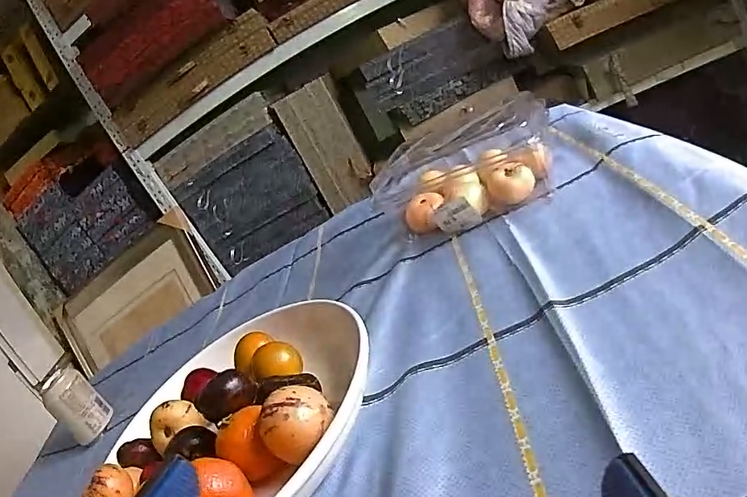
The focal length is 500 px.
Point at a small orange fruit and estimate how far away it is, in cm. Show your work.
Location: (239, 444)
Edges: (232, 414), (259, 482)
Size in pixels = √((259 − 232)² + (482 − 414)²) = 73 px
Real size ≈ 4.2 cm
Depth = focal length × real size / size in pixels = 500 × 4.2 / 73 = 28.8 cm
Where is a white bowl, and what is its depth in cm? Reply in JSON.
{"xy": [328, 332], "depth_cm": 36.3}
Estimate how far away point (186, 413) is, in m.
0.331
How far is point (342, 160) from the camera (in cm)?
136.3
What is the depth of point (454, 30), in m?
1.158
